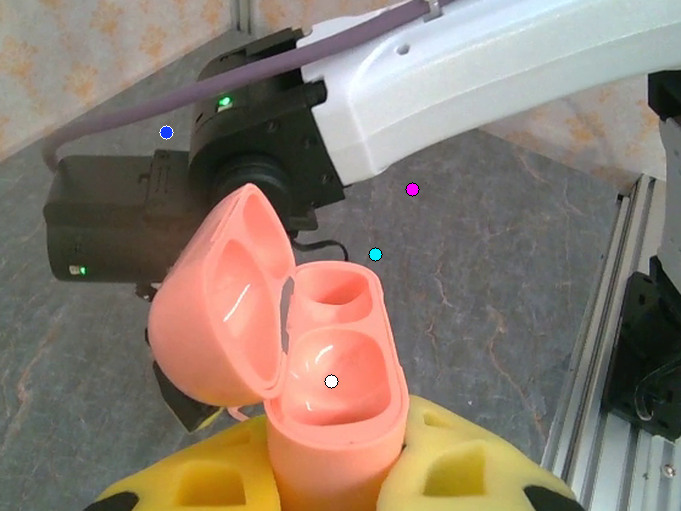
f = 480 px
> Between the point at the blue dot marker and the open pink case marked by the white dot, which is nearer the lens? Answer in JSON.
{"answer": "open pink case marked by the white dot"}
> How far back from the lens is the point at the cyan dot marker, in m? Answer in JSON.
{"answer_m": 0.566}
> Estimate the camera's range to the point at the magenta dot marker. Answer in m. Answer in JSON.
{"answer_m": 0.644}
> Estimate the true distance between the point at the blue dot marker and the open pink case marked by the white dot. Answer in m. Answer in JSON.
{"answer_m": 0.661}
